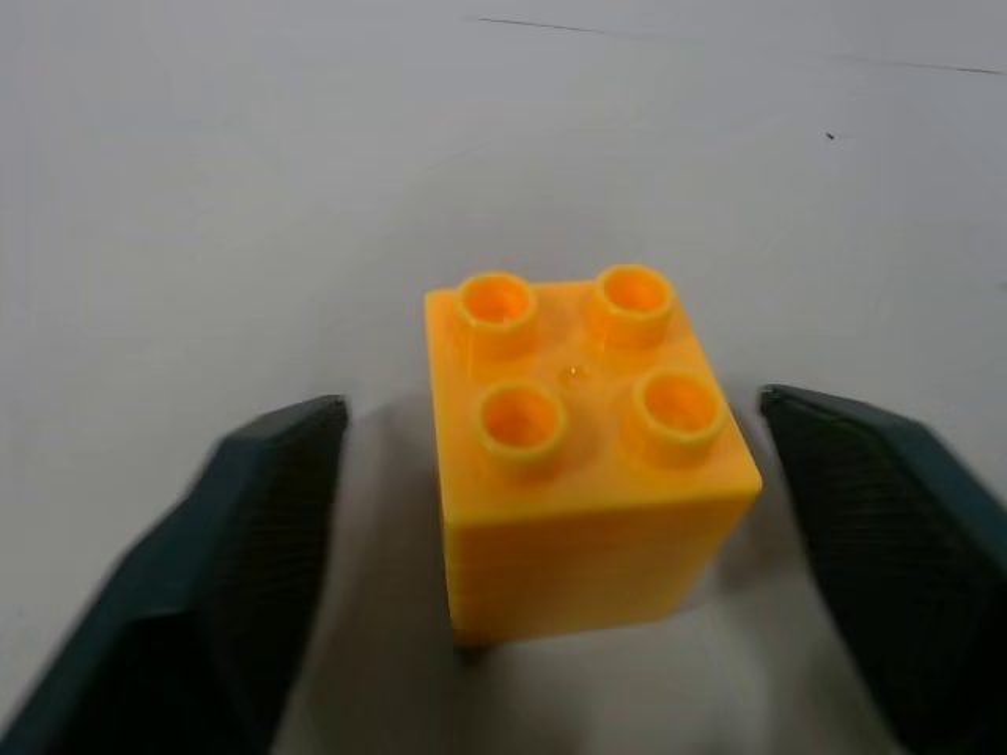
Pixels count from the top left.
the yellow-orange cube at (584, 456) est. width (centimeters) = 4
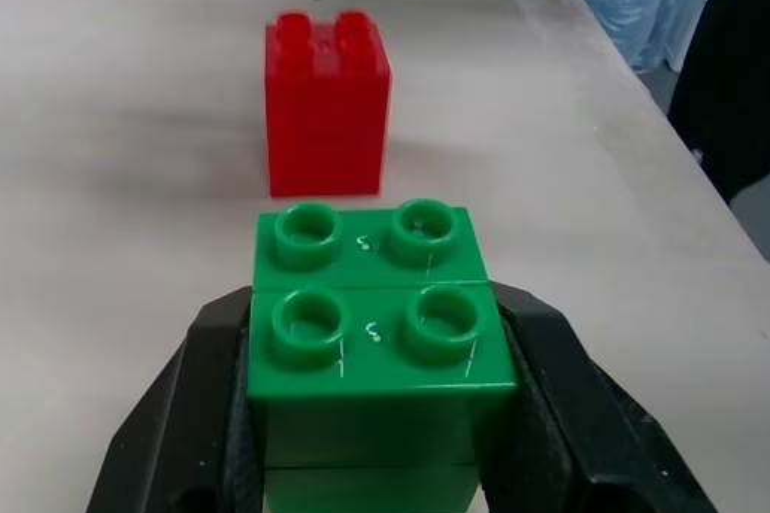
the red cube at (329, 102) est. width (centimeters) = 3
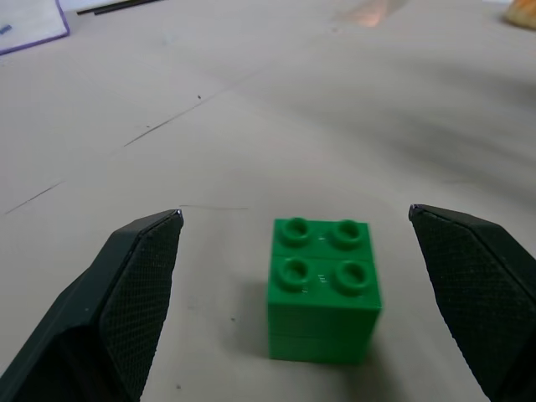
the green cube at (322, 289) est. width (centimeters) = 3
